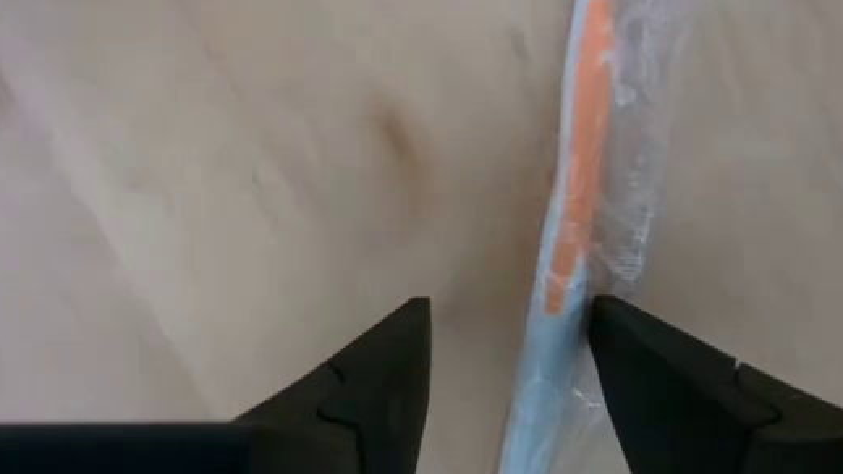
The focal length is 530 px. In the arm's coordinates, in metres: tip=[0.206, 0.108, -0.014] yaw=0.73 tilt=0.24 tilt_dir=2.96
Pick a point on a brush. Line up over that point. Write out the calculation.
Brush: pixel (586, 177)
Where the gripper would land: (511, 317)
Offset right in the picture ≈ 0.014 m
Offset up in the picture ≈ 0.031 m
Picture right, in the arm's axes = (cos(yaw), sin(yaw)) = (cos(0.73), sin(0.73)) = (0.745, 0.667)
Picture up, in the arm's axes = (-sin(yaw), cos(yaw)) = (-0.667, 0.745)
Move = offset right × picture right + offset up × picture up = 0.014 × (0.745, 0.667) + 0.031 × (-0.667, 0.745) = (-0.010, 0.032) m
New position = tip + move = (0.206, 0.108) + (-0.010, 0.032) = (0.196, 0.140) m
Length of the move = √((-0.010)² + 0.032²) = 0.034 m
Lined up already (within 0.02 m)? 0.034 ≥ 0.02, so no
